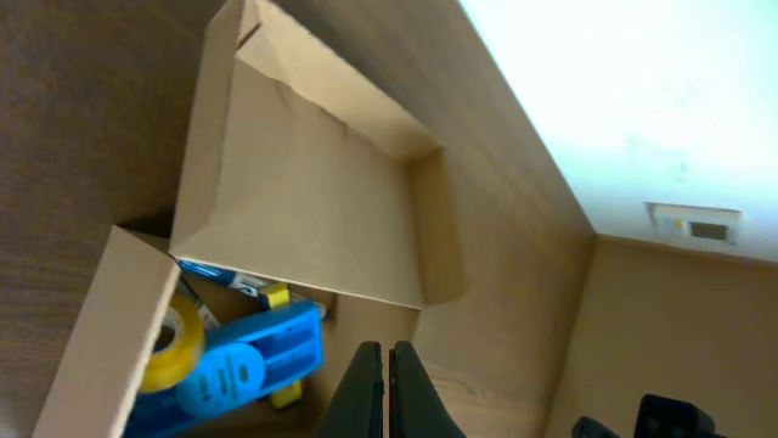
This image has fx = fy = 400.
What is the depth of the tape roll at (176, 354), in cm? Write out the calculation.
True span ≈ 4.9 cm
Opposite edges: (163, 389), (194, 305)
Apparent span = √((194 - 163)² + (389 - 305)²) = 90 px
Distance from the camera = focal length · true span / apparent span = 400 · 4.9 / 90 = 21.8 cm
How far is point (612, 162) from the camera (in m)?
0.639
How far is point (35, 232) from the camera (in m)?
0.208
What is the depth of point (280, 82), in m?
0.253
